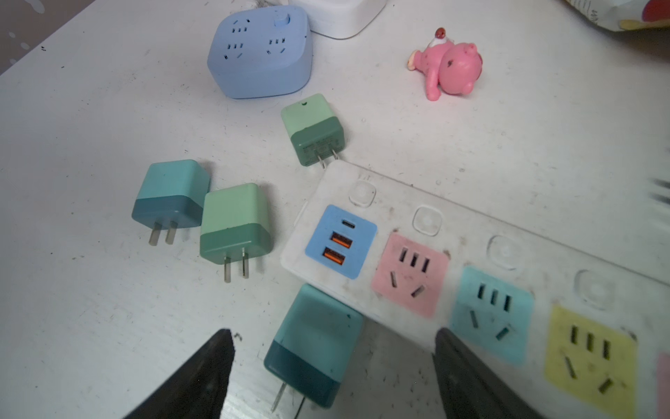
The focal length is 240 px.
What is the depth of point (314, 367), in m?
0.119
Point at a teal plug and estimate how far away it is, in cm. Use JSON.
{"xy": [313, 344], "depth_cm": 12.3}
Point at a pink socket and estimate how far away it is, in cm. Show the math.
Pixel: (409, 272)
Edges: (398, 304), (425, 246)
Size in pixels = √((425 − 398)² + (304 − 246)²) = 64 px
Real size ≈ 3.4 cm
Distance = focal length × real size / size in pixels = 240 × 3.4 / 64 = 12.8 cm
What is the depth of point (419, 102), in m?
0.217
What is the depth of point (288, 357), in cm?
12.2
